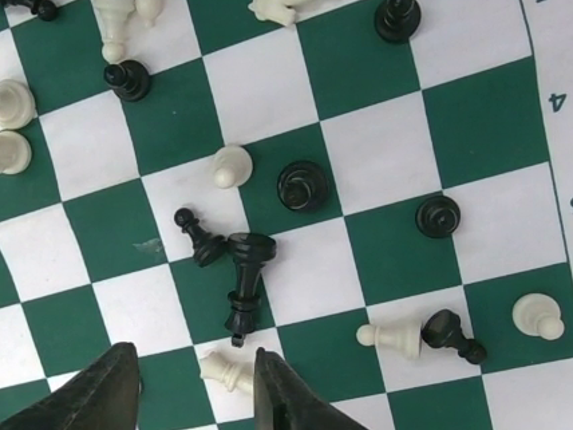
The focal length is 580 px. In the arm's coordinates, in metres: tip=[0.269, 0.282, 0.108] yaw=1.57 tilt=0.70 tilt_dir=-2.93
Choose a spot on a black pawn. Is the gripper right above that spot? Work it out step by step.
Black pawn: at (441, 332)
Where the gripper would land: (240, 296)
Gap right in the image ≈ 0.076 m
Gap up in the image ≈ -0.012 m
Image right, in the arm's axes = (cos(yaw), sin(yaw)) = (cos(1.57), sin(1.57)) = (0.001, 1.000)
Image up, in the arm's axes = (-sin(yaw), cos(yaw)) = (-1.000, 0.001)
Move = gap right × image right + gap up × image up = 0.076 × (0.001, 1.000) + (-0.012) × (-1.000, 0.001) = (0.012, 0.076) m
Target = tip + move = (0.269, 0.282) + (0.012, 0.076) = (0.281, 0.358) m
Distance to move = √(0.012² + 0.076²) = 0.077 m
Lined up (within 0.02 m)? 0.077 ≥ 0.02, so no
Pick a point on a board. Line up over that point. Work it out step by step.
Board: at (461, 113)
Where the gripper would land: (240, 296)
Gap right in the image ≈ 0.079 m
Gap up in the image ≈ 0.068 m
Image right, in the arm's axes = (cos(yaw), sin(yaw)) = (cos(1.57), sin(1.57)) = (0.001, 1.000)
Image up, in the arm's axes = (-sin(yaw), cos(yaw)) = (-1.000, 0.001)
Move = gap right × image right + gap up × image up = 0.079 × (0.001, 1.000) + 0.068 × (-1.000, 0.001) = (-0.068, 0.079) m
Target = tip + move = (0.269, 0.282) + (-0.068, 0.079) = (0.201, 0.361) m
Distance to move = √((-0.068)² + 0.079²) = 0.104 m
Lined up to begin with (within 0.02 m)? 0.104 ≥ 0.02, so no
